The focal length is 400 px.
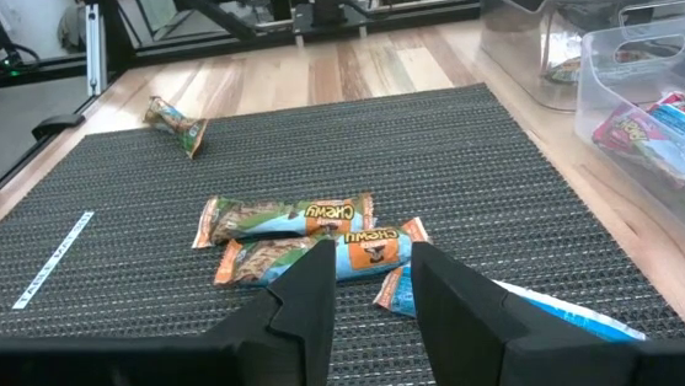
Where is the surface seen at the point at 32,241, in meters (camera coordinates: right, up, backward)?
(-0.260, -0.041, -0.331)

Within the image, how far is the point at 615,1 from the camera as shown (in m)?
0.32

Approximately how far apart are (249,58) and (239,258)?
1.637ft

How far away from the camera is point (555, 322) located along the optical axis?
6.4cm

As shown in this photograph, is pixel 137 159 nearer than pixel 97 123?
Yes

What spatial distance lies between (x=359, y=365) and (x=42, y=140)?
1.677 ft

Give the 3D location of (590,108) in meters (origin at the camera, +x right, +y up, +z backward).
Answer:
(0.210, 0.071, -0.338)

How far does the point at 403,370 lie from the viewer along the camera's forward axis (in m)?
0.21

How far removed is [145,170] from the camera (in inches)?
15.88

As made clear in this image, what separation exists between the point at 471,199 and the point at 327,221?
4.46 inches

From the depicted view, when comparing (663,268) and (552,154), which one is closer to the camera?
(663,268)

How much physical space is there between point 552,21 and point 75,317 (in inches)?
17.39

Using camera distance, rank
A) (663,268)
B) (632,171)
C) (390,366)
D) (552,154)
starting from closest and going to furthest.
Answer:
1. (390,366)
2. (663,268)
3. (632,171)
4. (552,154)

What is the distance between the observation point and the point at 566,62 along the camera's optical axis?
36.8 centimetres

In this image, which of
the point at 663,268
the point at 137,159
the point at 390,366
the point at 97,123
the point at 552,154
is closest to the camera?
the point at 390,366

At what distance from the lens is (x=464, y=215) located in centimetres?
29.3

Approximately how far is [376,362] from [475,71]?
40.4 centimetres

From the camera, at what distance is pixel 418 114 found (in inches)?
16.82

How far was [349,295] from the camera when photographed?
9.73 inches

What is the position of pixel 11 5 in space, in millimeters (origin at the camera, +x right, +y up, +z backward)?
(-2774, 1572, -3275)

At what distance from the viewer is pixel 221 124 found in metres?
0.47

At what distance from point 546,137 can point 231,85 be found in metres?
0.42

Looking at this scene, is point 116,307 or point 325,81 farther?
point 325,81
